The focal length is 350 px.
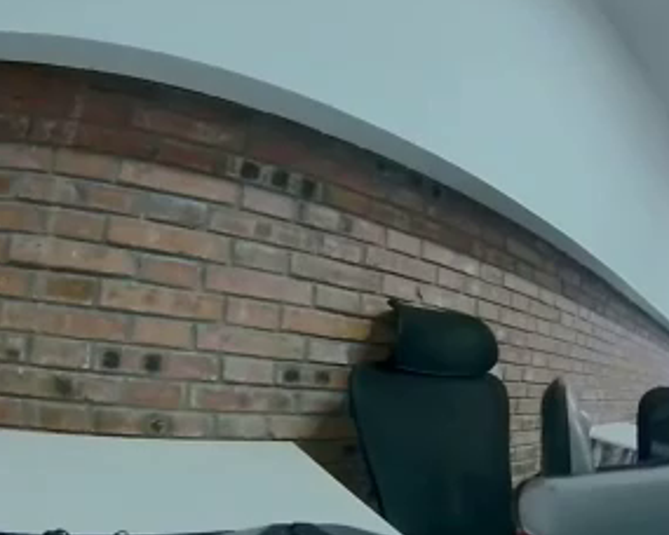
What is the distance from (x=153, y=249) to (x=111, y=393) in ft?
0.922

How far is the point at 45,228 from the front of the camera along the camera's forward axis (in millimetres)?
521

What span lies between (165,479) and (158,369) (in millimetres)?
229

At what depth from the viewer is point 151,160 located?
2.079 feet

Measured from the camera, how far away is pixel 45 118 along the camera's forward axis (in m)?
0.540

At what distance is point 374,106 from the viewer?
72.5cm

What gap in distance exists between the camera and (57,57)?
1.618 ft

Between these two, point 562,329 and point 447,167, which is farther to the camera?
point 562,329

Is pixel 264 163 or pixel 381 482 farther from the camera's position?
pixel 264 163

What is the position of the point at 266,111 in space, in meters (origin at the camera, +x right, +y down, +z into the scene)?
(-0.128, -0.318, 0.709)

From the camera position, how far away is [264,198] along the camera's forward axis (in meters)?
0.740

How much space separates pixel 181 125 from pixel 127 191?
17.3cm

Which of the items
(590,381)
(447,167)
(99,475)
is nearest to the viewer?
(99,475)

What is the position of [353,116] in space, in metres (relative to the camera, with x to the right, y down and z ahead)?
(0.040, -0.294, 0.698)

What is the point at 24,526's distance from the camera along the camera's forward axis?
21.5 cm

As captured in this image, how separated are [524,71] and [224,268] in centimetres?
111.1

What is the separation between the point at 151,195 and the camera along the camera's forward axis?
0.626m

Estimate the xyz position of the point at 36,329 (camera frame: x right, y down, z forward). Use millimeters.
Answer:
(-520, 83, 487)

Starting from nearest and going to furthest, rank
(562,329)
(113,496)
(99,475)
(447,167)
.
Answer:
1. (113,496)
2. (99,475)
3. (447,167)
4. (562,329)

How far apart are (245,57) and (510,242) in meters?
0.949

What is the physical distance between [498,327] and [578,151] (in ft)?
2.395

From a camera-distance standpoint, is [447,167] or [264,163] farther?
[447,167]

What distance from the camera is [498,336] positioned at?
1.085 meters
